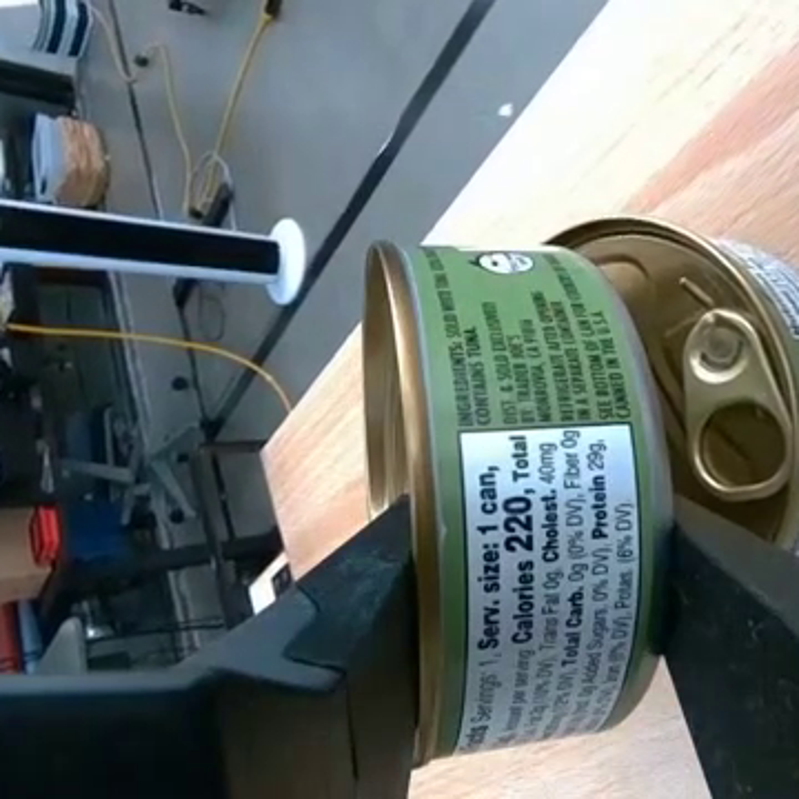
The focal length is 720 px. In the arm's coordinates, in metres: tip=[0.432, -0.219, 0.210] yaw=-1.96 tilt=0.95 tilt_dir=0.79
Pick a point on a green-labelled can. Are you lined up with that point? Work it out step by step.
Green-labelled can: pixel (511, 407)
Going straight down, the gripper lands at: (784, 479)
Gap right in the image ~ 0.011 m (as if seen from straight overhead; perspective puts the point's pixel left of the landing spot)
Gap up in the image ~ 0.018 m
Image right, in the arm's axes = (cos(yaw), sin(yaw)) = (cos(-1.96), sin(-1.96)) = (-0.379, -0.925)
Image up, in the arm's axes = (-sin(yaw), cos(yaw)) = (0.925, -0.379)
Move = gap right * image right + gap up * image up = 0.011 * (-0.379, -0.925) + 0.018 * (0.925, -0.379) = (0.012, -0.017) m
New position = tip + move = (0.432, -0.219) + (0.012, -0.017) = (0.444, -0.236) m
Length of the move = sqrt(0.012**2 + (-0.017)**2) = 0.021 m
Lined up (within 0.02 m)? 0.021 >= 0.02, so no
